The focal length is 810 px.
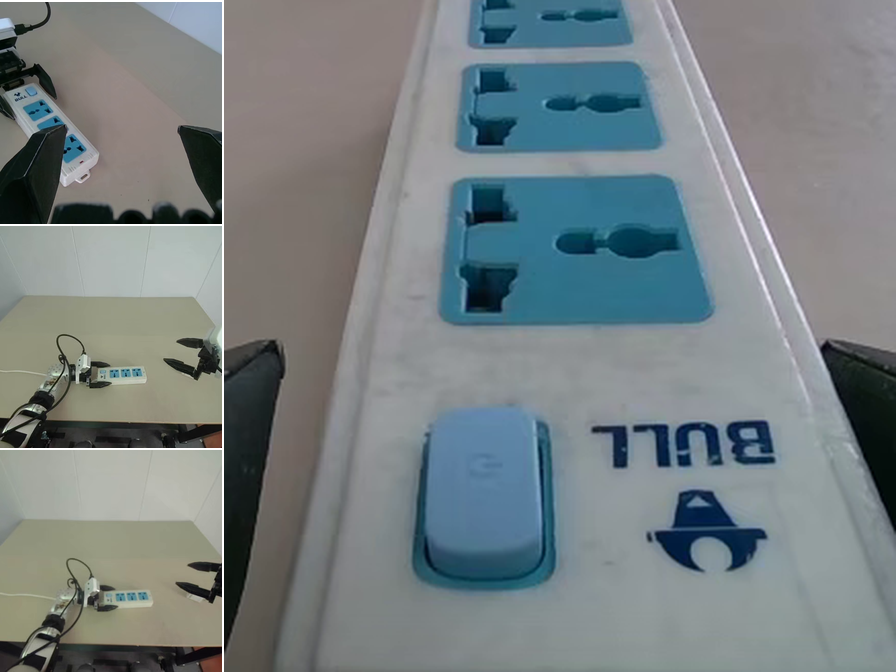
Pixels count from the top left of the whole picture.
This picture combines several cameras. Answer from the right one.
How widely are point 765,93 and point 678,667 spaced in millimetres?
168

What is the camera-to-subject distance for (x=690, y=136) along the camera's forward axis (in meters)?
0.126

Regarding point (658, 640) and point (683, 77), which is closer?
point (658, 640)

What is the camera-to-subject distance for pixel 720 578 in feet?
0.234

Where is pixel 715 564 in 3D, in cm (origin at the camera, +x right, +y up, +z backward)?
(1.3, -2.0, -7.2)

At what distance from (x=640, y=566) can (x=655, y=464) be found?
11 millimetres

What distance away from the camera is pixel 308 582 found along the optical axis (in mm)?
69

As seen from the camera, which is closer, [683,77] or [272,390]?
[272,390]

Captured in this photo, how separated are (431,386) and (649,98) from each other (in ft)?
0.239

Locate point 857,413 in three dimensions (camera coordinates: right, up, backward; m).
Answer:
(0.032, -0.008, -0.091)

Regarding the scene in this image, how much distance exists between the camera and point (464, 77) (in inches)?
5.52

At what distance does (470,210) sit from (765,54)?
13.9cm

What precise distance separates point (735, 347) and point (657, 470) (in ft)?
0.065

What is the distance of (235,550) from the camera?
0.247 ft

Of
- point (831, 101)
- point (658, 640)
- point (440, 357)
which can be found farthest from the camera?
point (831, 101)

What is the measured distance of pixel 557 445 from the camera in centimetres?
8.1

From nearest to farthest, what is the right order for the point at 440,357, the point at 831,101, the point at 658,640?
the point at 658,640
the point at 440,357
the point at 831,101

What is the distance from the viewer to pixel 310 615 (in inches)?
2.62

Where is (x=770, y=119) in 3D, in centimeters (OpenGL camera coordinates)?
(4.9, 5.1, -19.4)

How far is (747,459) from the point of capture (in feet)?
0.262

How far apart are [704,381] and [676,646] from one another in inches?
1.16

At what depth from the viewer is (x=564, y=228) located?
10.7 centimetres
